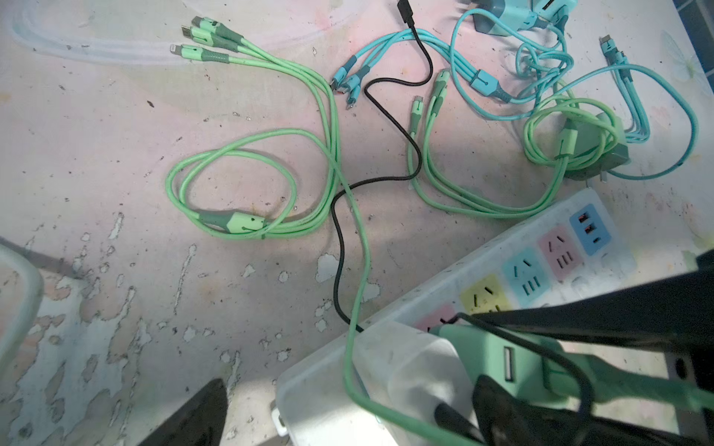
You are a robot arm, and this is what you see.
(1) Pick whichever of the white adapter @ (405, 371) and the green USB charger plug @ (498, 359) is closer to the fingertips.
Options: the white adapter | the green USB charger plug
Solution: the white adapter
